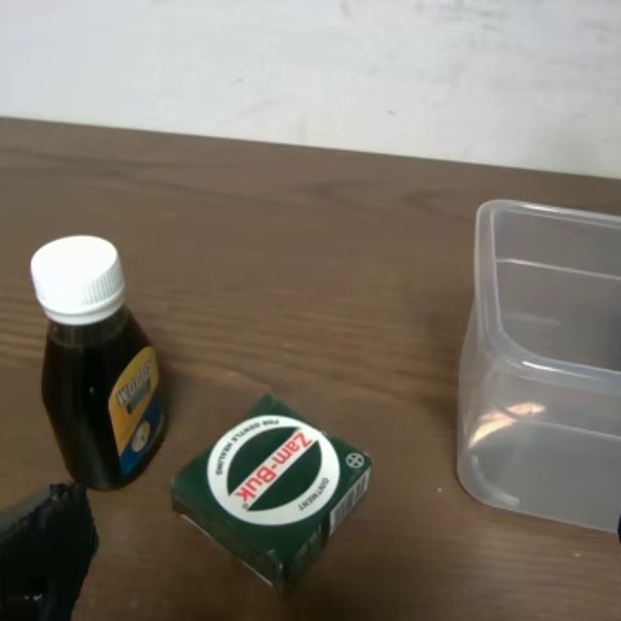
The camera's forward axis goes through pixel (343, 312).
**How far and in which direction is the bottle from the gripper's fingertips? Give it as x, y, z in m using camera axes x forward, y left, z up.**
(0.120, 0.093, 0.010)

